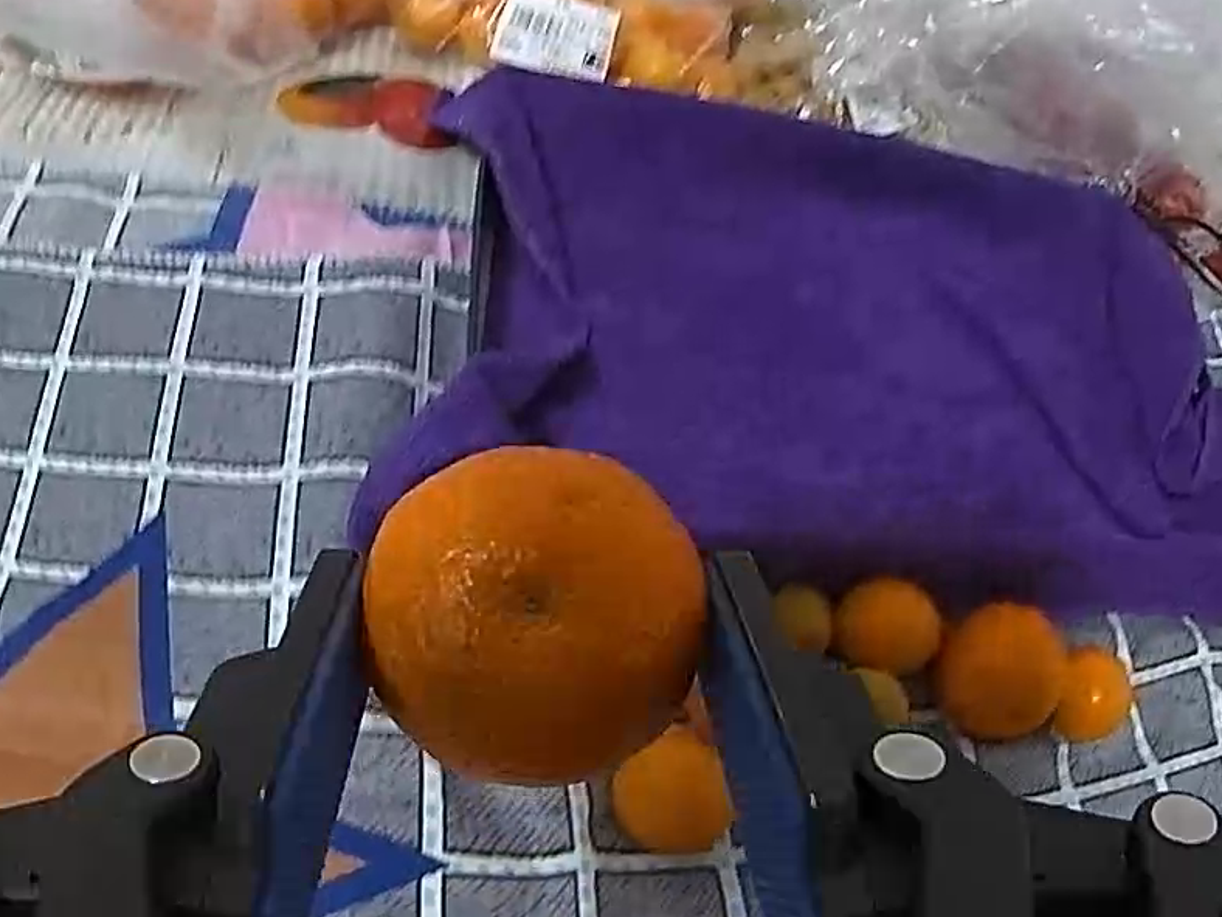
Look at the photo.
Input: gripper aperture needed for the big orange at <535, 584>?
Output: It measures about 38 millimeters.
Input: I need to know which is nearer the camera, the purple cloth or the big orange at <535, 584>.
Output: Closer: the big orange
